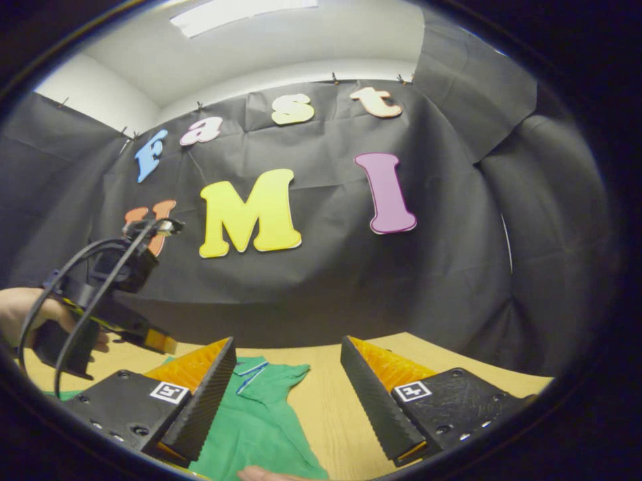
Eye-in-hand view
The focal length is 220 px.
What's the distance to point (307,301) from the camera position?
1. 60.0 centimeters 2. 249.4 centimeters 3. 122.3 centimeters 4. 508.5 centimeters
1. 60.0 centimeters

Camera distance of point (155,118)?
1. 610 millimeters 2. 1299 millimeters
2. 1299 millimeters

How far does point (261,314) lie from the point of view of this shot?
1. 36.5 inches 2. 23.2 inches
2. 23.2 inches

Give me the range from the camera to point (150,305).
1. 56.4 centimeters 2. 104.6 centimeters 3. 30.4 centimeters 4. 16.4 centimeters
1. 56.4 centimeters

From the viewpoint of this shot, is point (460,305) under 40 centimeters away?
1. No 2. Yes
1. No

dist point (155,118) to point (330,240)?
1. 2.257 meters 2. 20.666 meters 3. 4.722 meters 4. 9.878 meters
1. 2.257 meters

